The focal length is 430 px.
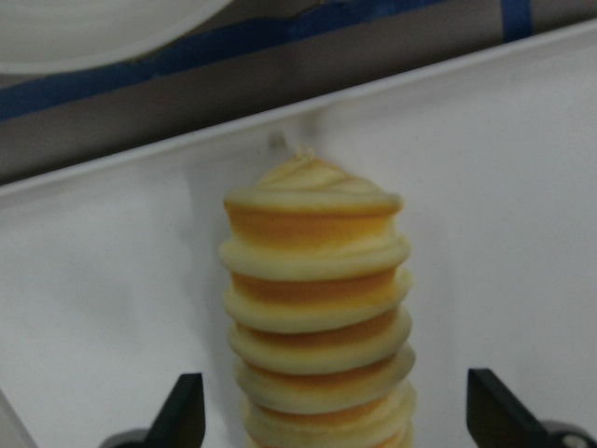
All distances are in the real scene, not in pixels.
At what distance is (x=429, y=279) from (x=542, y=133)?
68 millimetres

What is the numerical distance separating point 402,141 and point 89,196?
0.115 meters

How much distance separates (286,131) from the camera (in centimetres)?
15.2

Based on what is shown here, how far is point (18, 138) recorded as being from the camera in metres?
0.152

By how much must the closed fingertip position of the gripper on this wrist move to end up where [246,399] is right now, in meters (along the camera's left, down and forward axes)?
(0.032, 0.008, 0.002)

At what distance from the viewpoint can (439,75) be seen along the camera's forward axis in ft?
0.480

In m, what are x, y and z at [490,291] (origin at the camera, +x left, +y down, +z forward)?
(-0.078, 0.028, 0.178)

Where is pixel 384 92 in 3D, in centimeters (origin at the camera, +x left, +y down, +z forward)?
(-2.9, -4.5, 14.8)

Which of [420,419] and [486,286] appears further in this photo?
[420,419]

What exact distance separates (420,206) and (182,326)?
107 mm

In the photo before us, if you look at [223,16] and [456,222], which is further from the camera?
[456,222]

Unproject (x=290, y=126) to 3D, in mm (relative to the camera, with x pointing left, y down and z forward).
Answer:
(3, -34, 151)

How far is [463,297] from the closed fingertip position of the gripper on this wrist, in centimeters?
6.4

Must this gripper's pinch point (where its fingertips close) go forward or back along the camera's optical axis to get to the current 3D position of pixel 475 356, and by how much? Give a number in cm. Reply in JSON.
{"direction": "forward", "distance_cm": 2.9}

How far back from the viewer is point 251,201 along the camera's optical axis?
0.129 meters

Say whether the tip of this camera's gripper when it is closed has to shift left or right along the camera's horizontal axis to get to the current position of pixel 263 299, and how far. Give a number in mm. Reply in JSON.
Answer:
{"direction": "left", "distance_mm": 23}

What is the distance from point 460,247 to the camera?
6.72 inches

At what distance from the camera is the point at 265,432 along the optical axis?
0.504 ft

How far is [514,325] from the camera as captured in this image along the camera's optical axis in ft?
0.605

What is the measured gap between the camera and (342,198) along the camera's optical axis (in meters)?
0.126

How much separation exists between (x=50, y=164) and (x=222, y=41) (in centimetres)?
7.6

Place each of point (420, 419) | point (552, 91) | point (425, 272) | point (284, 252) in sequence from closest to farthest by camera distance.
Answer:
point (284, 252) → point (552, 91) → point (425, 272) → point (420, 419)

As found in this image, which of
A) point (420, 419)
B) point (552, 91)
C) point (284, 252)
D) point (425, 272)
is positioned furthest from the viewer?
point (420, 419)

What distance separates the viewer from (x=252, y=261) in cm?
13.1

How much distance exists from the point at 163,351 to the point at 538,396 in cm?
17.0

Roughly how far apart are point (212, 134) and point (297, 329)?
0.232 ft

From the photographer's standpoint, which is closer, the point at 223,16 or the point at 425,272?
the point at 223,16
